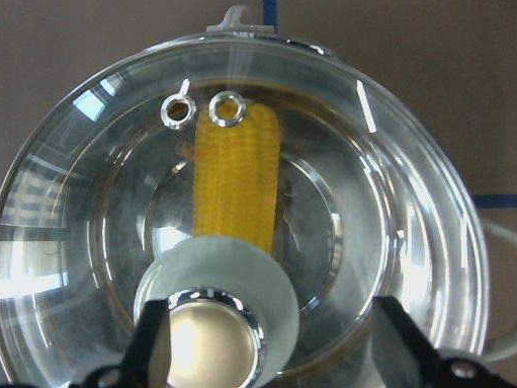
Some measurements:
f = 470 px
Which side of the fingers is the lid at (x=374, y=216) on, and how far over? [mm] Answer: right: 70 millimetres
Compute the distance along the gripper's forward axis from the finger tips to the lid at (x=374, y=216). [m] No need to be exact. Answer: 0.12 metres
